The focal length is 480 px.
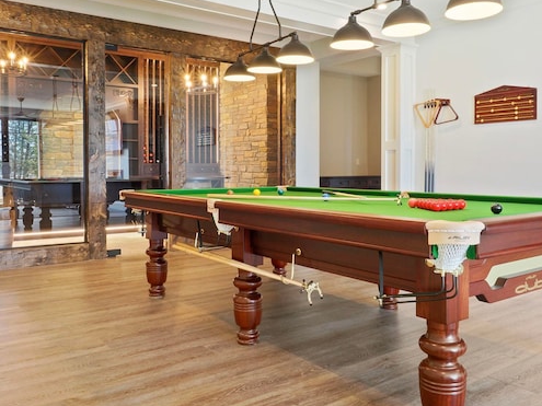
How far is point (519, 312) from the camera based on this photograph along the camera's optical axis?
339cm

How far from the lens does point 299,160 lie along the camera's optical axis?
22.9 feet

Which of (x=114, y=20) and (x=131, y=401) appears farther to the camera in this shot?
(x=114, y=20)

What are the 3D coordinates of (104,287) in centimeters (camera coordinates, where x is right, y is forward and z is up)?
(-143, 419, -72)

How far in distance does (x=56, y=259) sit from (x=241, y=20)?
3.45m

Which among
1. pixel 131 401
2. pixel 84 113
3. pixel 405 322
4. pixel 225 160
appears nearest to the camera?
pixel 131 401

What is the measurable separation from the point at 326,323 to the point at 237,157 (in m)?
4.05

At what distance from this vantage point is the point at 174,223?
3.67 meters

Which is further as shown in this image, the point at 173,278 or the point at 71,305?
the point at 173,278

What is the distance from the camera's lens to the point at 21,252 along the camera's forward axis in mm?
5038

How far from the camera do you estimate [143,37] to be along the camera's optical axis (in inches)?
221

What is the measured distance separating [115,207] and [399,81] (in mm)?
3903

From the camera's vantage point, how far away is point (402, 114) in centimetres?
609

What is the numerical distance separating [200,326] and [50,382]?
100 cm

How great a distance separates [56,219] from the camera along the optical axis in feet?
17.6

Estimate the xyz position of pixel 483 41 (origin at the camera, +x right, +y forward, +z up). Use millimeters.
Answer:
(2411, 5318, 1839)

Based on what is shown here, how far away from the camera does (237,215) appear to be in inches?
104

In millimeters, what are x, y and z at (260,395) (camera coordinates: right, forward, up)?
(-48, 2173, -853)

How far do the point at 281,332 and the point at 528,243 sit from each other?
64.5 inches

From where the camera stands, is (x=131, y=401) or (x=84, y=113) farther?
(x=84, y=113)

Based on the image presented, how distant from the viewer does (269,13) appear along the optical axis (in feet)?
16.6

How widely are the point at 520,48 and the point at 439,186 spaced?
6.04ft

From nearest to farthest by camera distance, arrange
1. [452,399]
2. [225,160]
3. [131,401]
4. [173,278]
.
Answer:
[452,399]
[131,401]
[173,278]
[225,160]
